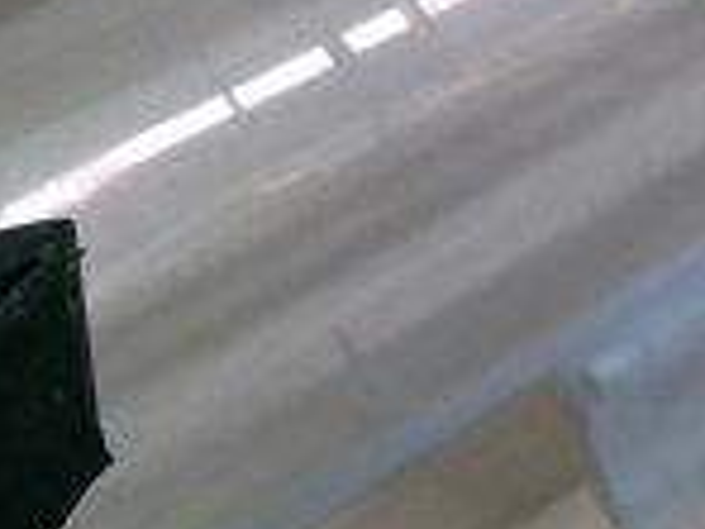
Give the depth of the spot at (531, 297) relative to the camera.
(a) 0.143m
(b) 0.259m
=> (b) 0.259m
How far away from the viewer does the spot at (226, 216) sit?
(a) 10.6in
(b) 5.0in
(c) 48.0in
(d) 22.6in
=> (a) 10.6in
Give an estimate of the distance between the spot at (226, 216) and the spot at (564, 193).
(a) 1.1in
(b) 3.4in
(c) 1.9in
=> (b) 3.4in
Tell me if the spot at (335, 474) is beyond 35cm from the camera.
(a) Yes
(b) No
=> (b) No
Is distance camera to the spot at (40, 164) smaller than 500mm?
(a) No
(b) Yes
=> (b) Yes
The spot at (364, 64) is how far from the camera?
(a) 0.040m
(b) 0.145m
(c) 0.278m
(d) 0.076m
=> (c) 0.278m
